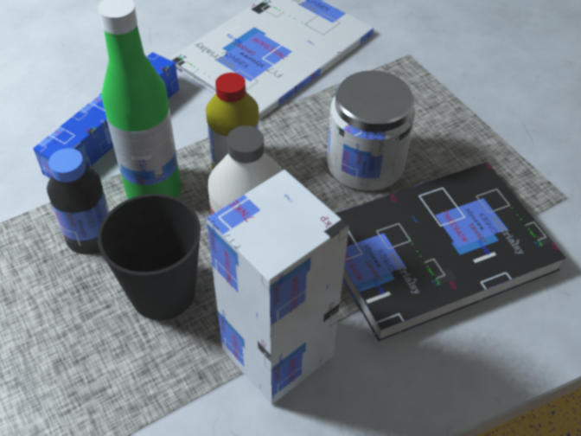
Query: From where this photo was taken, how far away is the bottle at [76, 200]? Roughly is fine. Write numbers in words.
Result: Six hundred seventy-one millimetres
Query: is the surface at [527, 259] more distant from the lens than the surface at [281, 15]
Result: No
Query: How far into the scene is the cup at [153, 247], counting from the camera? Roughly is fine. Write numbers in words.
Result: Seven hundred millimetres
